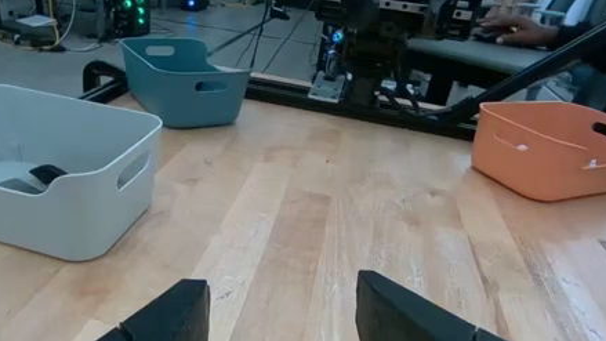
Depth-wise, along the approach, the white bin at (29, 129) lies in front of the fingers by 35.1cm.
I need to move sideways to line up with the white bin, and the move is 22.3cm left.
